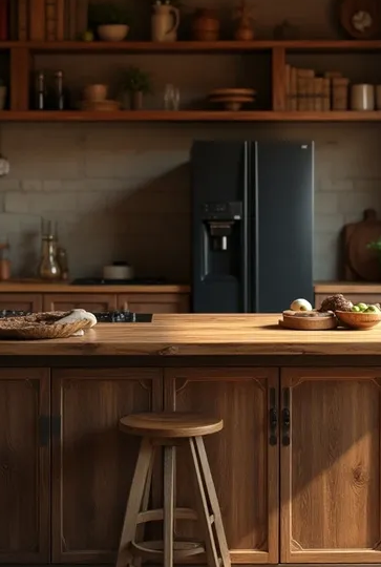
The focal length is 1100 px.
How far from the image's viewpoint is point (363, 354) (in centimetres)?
395

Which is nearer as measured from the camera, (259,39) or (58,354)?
(58,354)

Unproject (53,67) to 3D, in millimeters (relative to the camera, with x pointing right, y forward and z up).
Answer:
(-866, 6905, 1358)

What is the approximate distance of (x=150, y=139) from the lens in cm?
694

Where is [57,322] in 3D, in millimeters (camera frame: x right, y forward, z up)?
(-491, 4043, -145)

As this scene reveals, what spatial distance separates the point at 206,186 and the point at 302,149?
59 cm

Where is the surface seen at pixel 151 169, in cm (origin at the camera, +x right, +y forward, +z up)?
(-25, 696, 72)

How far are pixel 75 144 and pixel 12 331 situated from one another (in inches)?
125

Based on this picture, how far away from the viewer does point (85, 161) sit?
694cm

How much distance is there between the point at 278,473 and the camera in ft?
13.3

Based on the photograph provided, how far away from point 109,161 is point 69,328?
309 centimetres

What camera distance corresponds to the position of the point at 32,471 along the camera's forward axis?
4037 mm

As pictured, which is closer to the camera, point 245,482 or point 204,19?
point 245,482

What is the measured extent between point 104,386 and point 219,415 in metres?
0.44

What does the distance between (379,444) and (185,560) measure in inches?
32.5

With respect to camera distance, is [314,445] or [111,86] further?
[111,86]

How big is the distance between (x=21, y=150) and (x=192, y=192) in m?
1.29

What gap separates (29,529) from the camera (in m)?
4.05

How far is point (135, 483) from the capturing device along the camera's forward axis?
383 centimetres

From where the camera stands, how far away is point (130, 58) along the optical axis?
691 centimetres

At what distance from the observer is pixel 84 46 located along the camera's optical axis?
21.5 ft
